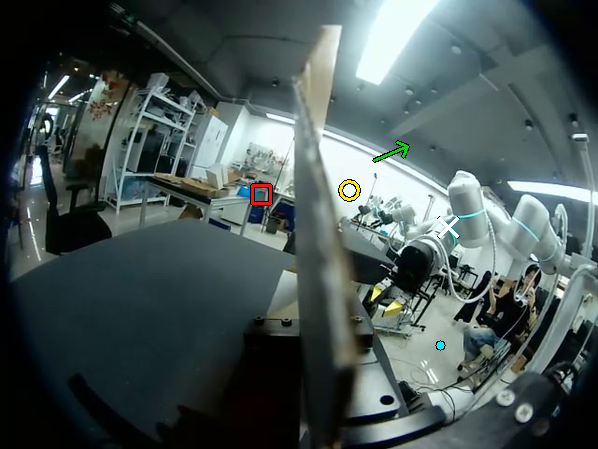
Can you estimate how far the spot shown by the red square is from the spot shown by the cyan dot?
4.2 metres.
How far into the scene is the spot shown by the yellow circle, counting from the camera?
4.6 metres.
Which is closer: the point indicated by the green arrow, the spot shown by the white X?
The spot shown by the white X.
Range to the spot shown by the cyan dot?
1.6 metres.
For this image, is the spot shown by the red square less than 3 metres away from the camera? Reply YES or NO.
NO.
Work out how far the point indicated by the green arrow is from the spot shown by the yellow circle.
2.0 metres.
